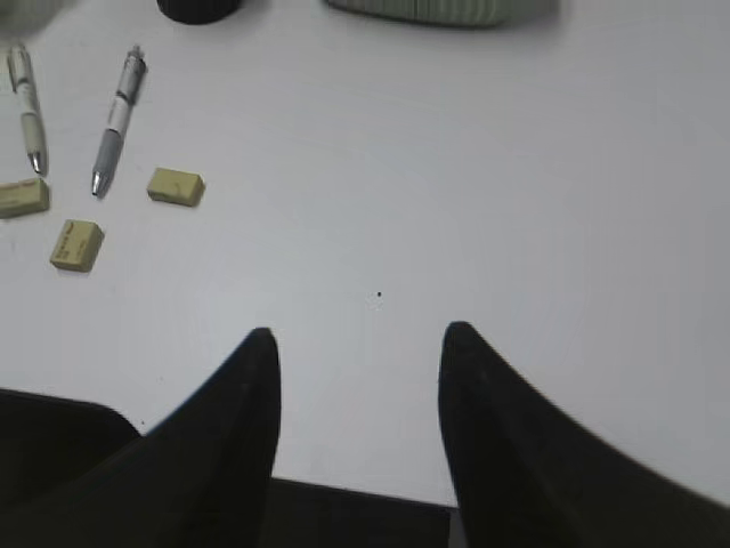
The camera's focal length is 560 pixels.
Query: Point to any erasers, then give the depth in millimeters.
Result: (x=177, y=186), 385 millimetres
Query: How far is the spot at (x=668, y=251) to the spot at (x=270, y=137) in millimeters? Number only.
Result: 288
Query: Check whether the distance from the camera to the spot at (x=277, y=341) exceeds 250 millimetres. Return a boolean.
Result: True
